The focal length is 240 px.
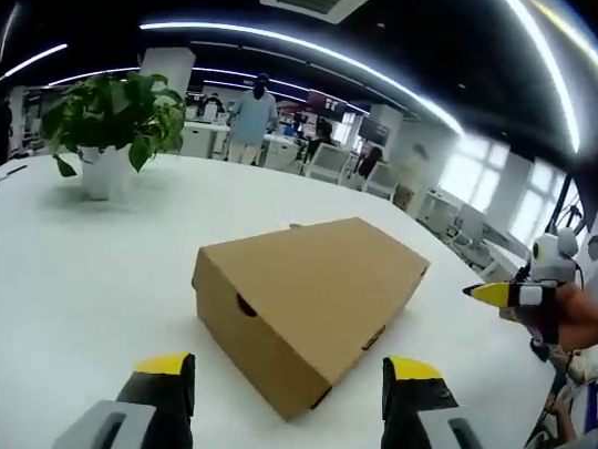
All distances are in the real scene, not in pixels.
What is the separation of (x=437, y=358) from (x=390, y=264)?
0.17 m

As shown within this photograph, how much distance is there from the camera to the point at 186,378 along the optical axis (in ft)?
0.26

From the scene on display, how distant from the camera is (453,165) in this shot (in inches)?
157.53

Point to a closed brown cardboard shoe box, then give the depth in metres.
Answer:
[307, 286], 0.191 metres

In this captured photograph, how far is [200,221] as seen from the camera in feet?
1.40

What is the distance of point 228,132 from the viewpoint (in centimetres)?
269.5

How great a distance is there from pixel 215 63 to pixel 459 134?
5648 millimetres

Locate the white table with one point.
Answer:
[47,261]

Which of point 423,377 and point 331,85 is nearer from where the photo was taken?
point 423,377

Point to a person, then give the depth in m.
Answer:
[251, 122], 2.431 m

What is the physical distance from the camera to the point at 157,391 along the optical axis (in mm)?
60

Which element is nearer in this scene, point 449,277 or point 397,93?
point 449,277

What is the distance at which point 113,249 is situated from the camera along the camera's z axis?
272mm

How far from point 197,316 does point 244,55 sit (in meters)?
5.53

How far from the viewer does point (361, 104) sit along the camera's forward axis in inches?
207.43

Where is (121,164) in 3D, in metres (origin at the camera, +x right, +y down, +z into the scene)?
(-0.376, -0.141, 0.382)

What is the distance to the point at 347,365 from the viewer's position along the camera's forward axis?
12.7 centimetres

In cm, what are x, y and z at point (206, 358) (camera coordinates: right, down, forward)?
(-9.0, 12.9, 18.7)

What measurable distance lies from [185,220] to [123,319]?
10.15 inches

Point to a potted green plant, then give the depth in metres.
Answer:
(107,128), 0.297 metres

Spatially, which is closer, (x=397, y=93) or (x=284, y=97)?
(x=397, y=93)
